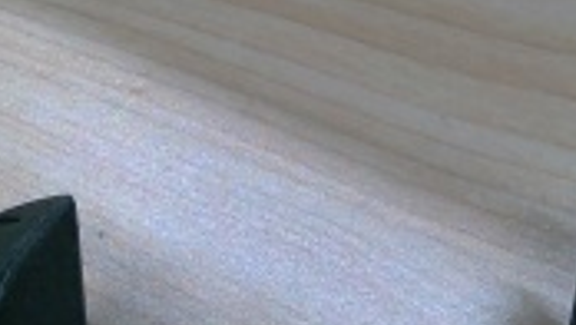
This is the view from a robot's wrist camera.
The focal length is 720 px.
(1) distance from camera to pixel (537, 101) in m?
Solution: 0.128
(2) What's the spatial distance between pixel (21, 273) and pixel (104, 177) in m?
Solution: 0.047
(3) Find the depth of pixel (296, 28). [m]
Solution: 0.136
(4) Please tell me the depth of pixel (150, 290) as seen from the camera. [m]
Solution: 0.107
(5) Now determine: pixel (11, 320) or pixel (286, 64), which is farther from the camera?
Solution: pixel (286, 64)
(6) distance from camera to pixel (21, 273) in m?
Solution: 0.072
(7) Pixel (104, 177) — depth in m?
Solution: 0.118
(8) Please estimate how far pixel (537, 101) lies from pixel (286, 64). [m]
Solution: 0.045
